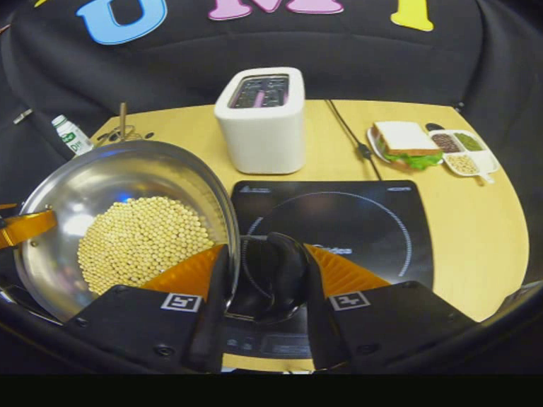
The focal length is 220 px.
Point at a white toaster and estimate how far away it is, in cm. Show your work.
Location: (261, 119)
Opposite edges: (217, 120), (304, 120)
Size in pixels = 304 - 217 = 87 px
Real size ~ 11.3 cm
Depth = focal length * real size / size in pixels = 220 * 11.3 / 87 = 28.6 cm
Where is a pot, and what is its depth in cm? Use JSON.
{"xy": [112, 176], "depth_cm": 21.0}
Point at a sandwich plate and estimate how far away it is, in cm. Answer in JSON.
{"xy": [406, 142], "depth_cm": 30.2}
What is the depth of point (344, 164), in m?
0.356
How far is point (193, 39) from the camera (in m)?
0.479
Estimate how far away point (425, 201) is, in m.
0.267
